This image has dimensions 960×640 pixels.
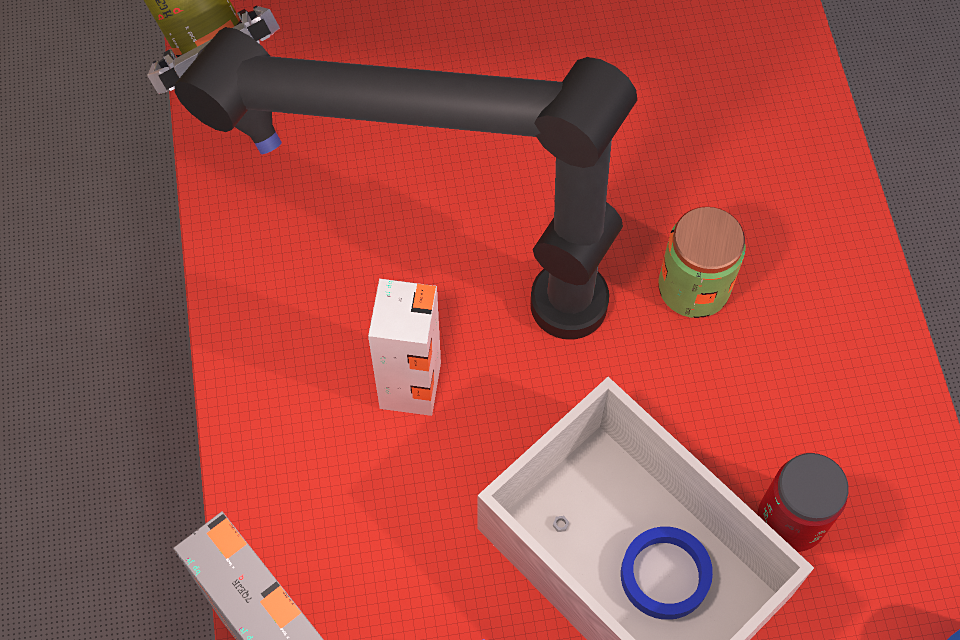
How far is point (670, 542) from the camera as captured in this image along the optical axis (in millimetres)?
1624

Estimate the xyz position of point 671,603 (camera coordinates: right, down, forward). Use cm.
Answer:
(21.4, 31.6, 159.8)

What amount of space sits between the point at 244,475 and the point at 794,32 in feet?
3.090

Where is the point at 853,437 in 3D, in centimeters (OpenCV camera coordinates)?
(44.0, 13.8, 168.7)

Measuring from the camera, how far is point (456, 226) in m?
1.807

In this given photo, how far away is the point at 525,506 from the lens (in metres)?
1.646

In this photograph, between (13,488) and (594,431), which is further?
(13,488)

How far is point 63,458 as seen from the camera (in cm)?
258.3

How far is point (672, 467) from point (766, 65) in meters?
0.621

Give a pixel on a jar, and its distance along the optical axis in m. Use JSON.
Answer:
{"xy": [701, 262], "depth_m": 1.639}

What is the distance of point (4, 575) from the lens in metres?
2.490

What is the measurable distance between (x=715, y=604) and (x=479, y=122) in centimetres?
61.0

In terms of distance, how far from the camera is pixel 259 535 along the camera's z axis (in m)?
1.633

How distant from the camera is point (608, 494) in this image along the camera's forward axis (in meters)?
1.653

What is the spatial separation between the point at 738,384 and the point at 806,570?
28.9 cm

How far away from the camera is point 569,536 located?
5.351 ft

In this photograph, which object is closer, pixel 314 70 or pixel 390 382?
pixel 314 70

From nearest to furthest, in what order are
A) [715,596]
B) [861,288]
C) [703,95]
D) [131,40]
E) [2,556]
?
[715,596] → [861,288] → [703,95] → [2,556] → [131,40]
